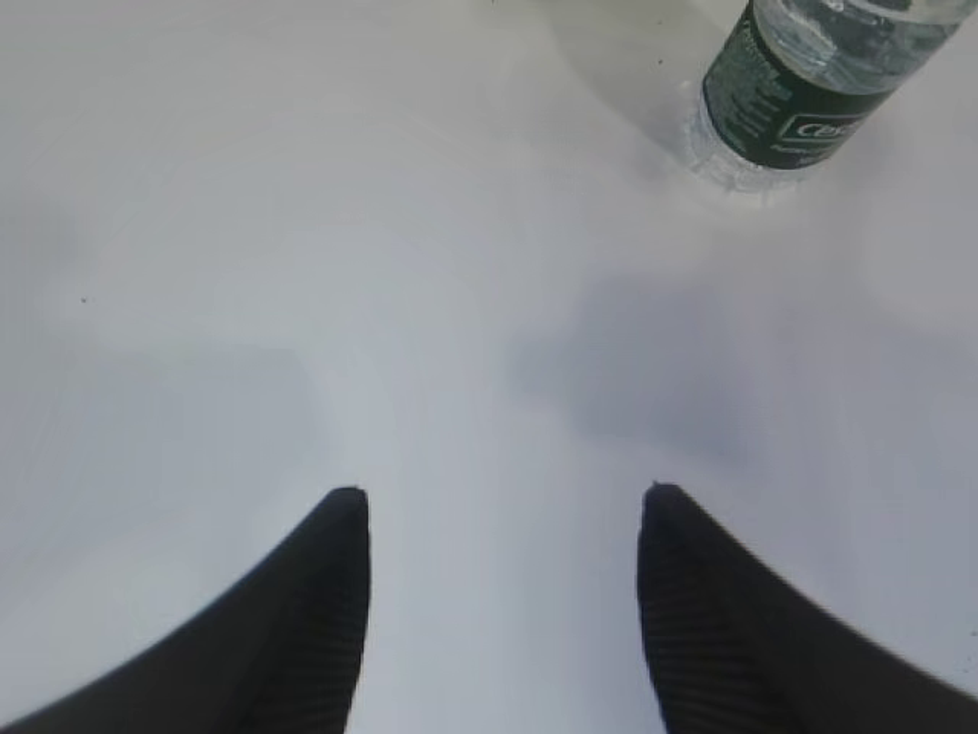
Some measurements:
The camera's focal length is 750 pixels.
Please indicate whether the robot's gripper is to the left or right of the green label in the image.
Left
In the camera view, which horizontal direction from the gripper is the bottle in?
Right
